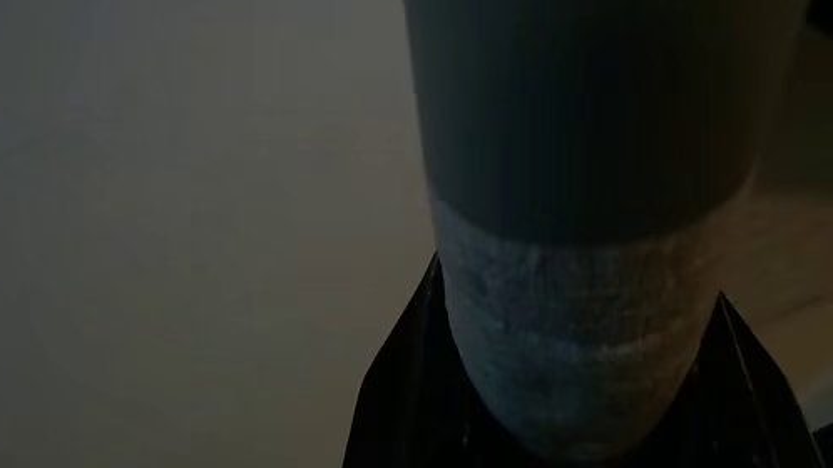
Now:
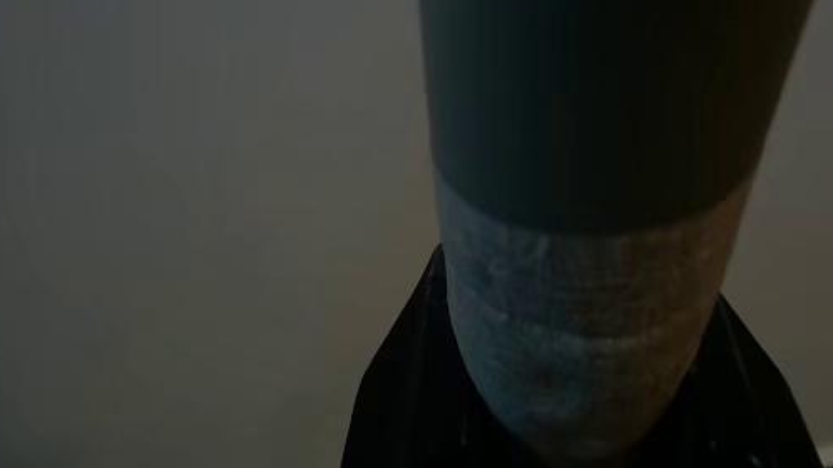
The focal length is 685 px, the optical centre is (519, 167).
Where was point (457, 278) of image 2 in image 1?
on the gripper
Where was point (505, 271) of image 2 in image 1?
on the gripper
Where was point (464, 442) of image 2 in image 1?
on the gripper
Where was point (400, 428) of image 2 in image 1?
on the gripper
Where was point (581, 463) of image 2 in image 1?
on the gripper
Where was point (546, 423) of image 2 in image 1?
on the gripper
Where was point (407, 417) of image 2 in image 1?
on the gripper
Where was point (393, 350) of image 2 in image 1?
on the gripper
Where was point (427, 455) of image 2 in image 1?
on the gripper
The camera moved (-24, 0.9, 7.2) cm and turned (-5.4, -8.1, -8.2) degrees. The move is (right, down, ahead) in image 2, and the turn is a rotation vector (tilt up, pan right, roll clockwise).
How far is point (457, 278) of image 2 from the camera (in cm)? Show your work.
Same point in image 1: it moves with the camera, so can't triangulate
Depth by eye ≈ 6.3 cm
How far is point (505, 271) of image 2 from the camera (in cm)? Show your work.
Same point in image 1: it moves with the camera, so can't triangulate
Depth by eye ≈ 5.7 cm
